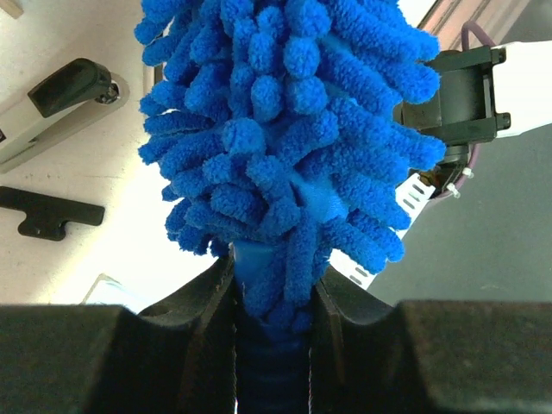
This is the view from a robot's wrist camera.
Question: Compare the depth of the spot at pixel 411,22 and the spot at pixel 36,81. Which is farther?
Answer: The spot at pixel 411,22.

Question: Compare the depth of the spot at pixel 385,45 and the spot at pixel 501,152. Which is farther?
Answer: The spot at pixel 501,152.

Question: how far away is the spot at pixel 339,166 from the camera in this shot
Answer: 89 mm.

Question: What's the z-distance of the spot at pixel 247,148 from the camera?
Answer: 85 mm.

